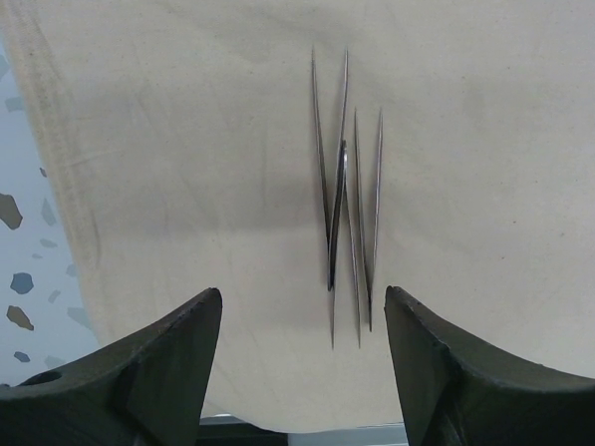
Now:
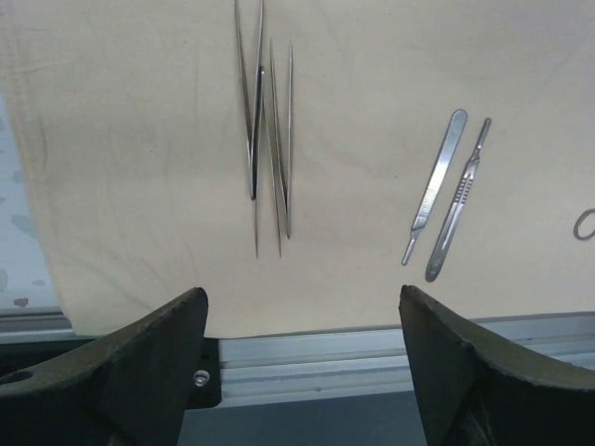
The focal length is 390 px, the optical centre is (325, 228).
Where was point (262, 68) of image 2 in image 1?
[344, 144]
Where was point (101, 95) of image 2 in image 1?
[156, 183]
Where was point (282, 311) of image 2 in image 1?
[359, 402]
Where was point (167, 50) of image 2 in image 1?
[231, 129]
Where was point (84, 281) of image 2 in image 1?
hidden
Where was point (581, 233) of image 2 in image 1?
out of view
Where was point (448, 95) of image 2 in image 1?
[578, 161]
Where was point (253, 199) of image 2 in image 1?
[330, 289]
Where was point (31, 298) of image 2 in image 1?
hidden
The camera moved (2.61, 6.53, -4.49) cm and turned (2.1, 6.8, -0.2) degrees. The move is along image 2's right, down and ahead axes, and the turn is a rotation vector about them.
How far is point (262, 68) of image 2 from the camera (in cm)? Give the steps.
Match in image 1: (344, 144)
Lens distortion: small
Corrected for the turn = (344, 144) rotated by (-2.1, -6.8, 0.2) degrees = (298, 159)
Parallax in y = 159 - 68 = 91 px
Pixels from centre = 159 - 228 = -69 px
Depth = (focal length * move down - pixels from centre * move ahead) / parallax = (390 * 6.53 - (-69) * (-4.49)) / 91 = (2546.7 - 309.81) / 91 = 2236.89 / 91 = 24.6 cm
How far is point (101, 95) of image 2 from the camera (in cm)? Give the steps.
Match in image 1: (156, 183)
Lens distortion: small
Corrected for the turn = (156, 183) rotated by (-2.1, -6.8, 0.2) degrees = (99, 194)
Parallax in y = 194 - 95 = 99 px
Pixels from centre = 194 - 228 = -34 px
Depth = (focal length * move down - pixels from centre * move ahead) / parallax = (390 * 6.53 - (-34) * (-4.49)) / 99 = (2546.7 - 152.66) / 99 = 2394.04 / 99 = 24.2 cm
